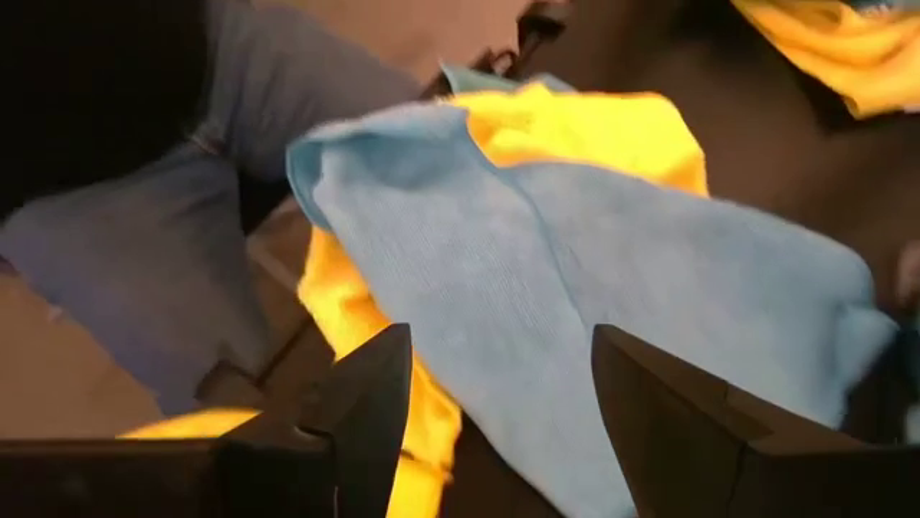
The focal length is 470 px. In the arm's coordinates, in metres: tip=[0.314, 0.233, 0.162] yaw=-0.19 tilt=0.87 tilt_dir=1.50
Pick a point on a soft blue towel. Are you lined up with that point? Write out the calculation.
Soft blue towel: at (509, 256)
Where the gripper would land if lowered straight down: (521, 430)
Error right in the picture: about -0.001 m
Error up in the picture: about 0.072 m
Picture right, in the arm's axes = (cos(yaw), sin(yaw)) = (cos(-0.19), sin(-0.19)) = (0.982, -0.189)
Picture up, in the arm's axes = (-sin(yaw), cos(yaw)) = (0.189, 0.982)
Move = error right * picture right + error up * picture up = -0.001 * (0.982, -0.189) + 0.072 * (0.189, 0.982) = (0.013, 0.071) m
Target = tip + move = (0.314, 0.233) + (0.013, 0.071) = (0.327, 0.304) m
Distance to move = sqrt(0.013^2 + 0.071^2) = 0.072 m
Lined up (within 0.02 m)? 0.072 >= 0.02, so no
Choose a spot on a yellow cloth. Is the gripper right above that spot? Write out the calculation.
Yellow cloth: at (854, 49)
Where the gripper would land if lowered straight down: (521, 430)
Error right in the picture: about 0.241 m
Error up in the picture: about 0.246 m
Picture right, in the arm's axes = (cos(yaw), sin(yaw)) = (cos(-0.19), sin(-0.19)) = (0.982, -0.189)
Picture up, in the arm's axes = (-sin(yaw), cos(yaw)) = (0.189, 0.982)
Move = error right * picture right + error up * picture up = 0.241 * (0.982, -0.189) + 0.246 * (0.189, 0.982) = (0.283, 0.196) m
Target = tip + move = (0.314, 0.233) + (0.283, 0.196) = (0.597, 0.429) m
Distance to move = sqrt(0.283^2 + 0.196^2) = 0.344 m
Lined up (within 0.02 m)? 0.344 >= 0.02, so no
